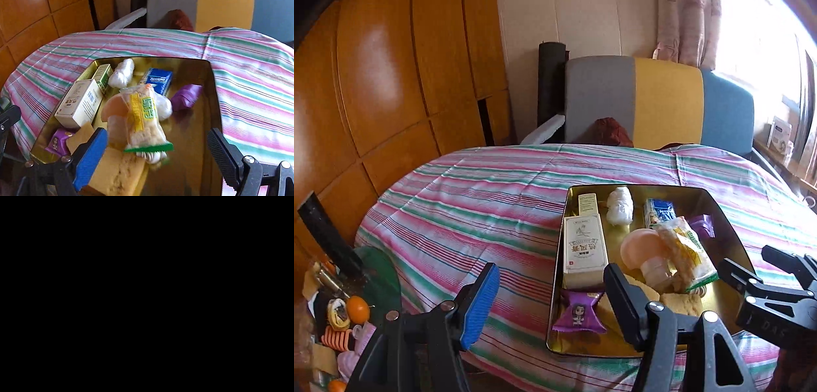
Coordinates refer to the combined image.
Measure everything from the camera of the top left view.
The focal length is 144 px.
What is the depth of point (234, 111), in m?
0.249
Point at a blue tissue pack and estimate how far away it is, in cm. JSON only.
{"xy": [159, 79], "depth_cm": 27.8}
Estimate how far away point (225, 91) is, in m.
0.286
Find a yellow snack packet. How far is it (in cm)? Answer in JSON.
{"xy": [143, 115], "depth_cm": 18.3}
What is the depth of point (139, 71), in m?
0.340
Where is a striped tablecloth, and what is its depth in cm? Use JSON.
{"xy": [275, 94], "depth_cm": 27.5}
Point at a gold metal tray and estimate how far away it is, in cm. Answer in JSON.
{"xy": [214, 113], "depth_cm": 21.0}
